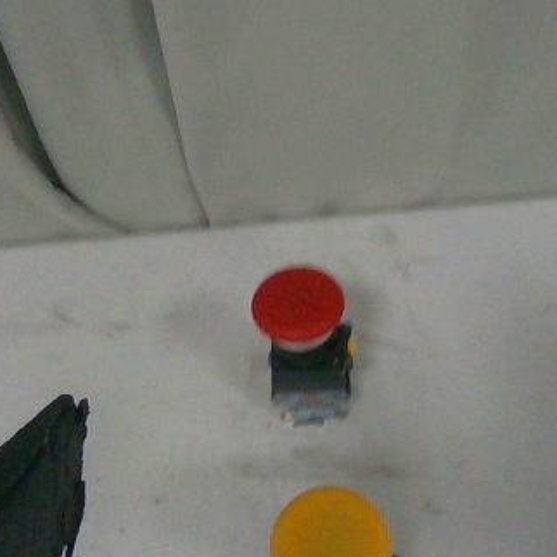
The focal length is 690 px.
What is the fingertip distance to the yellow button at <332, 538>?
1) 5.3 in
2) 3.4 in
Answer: 1
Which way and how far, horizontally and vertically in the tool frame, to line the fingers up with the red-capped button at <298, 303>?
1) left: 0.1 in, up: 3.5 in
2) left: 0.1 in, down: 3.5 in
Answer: 2
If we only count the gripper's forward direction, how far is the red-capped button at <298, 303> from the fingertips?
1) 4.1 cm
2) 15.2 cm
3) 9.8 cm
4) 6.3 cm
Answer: 2
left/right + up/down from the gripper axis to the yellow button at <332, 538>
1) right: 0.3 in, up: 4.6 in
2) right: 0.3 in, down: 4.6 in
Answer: 2
